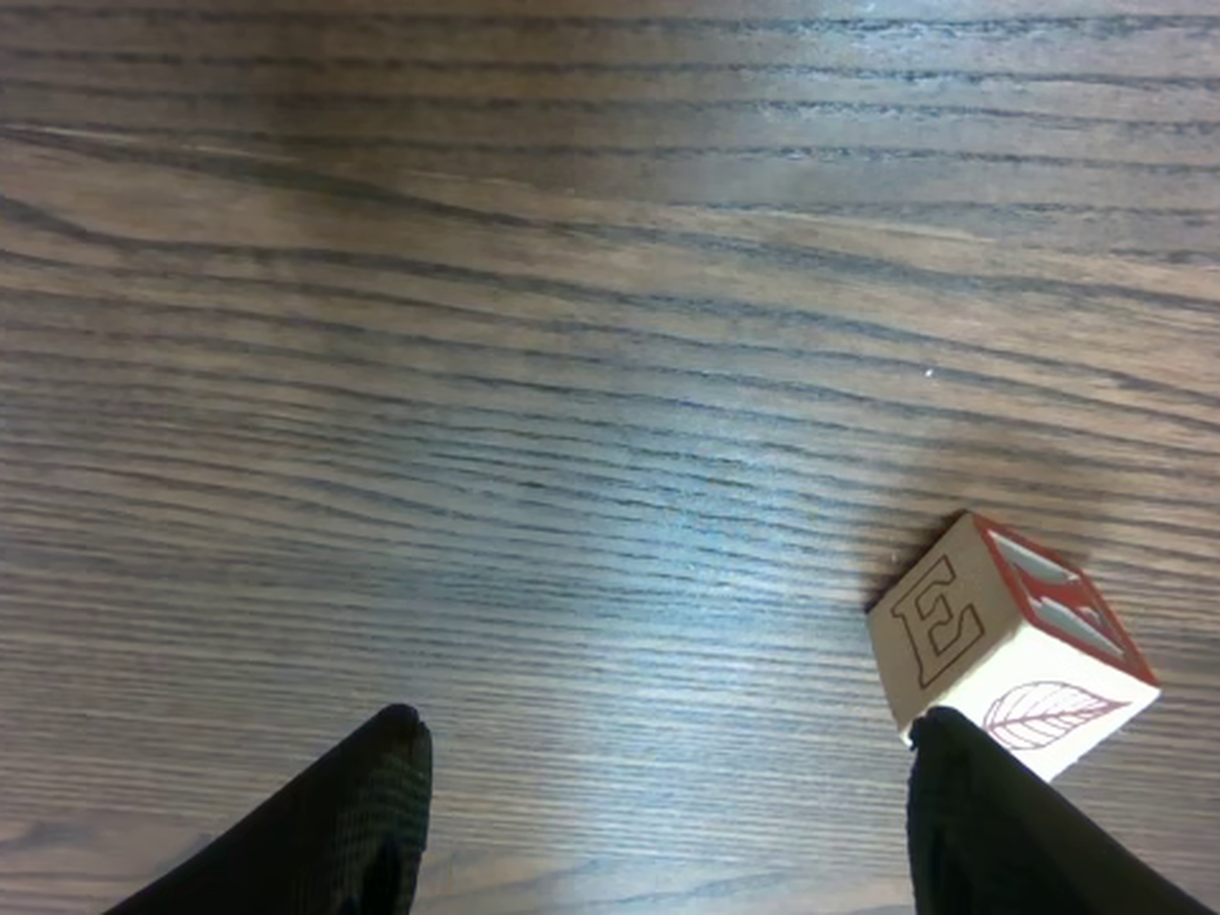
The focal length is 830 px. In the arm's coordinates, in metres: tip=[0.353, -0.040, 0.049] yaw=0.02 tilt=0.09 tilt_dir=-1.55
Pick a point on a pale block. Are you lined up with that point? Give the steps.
Pale block: pixel (1002, 644)
Spot straight below the gripper: (655, 483)
Gap right in the picture: about 0.053 m
Gap up in the picture: about -0.011 m
Picture right, in the arm's axes = (cos(yaw), sin(yaw)) = (cos(0.02), sin(0.02)) = (1.000, 0.020)
Picture up, in the arm's axes = (-sin(yaw), cos(yaw)) = (-0.020, 1.000)
Move = gap right * picture right + gap up * picture up = 0.053 * (1.000, 0.020) + (-0.011) * (-0.020, 1.000) = (0.053, -0.010) m
New position = tip + move = (0.353, -0.040) + (0.053, -0.010) = (0.406, -0.050) m
Distance to move = sqrt(0.053^2 + (-0.010)^2) = 0.054 m
Lined up (within 0.02 m)? 0.054 >= 0.02, so no
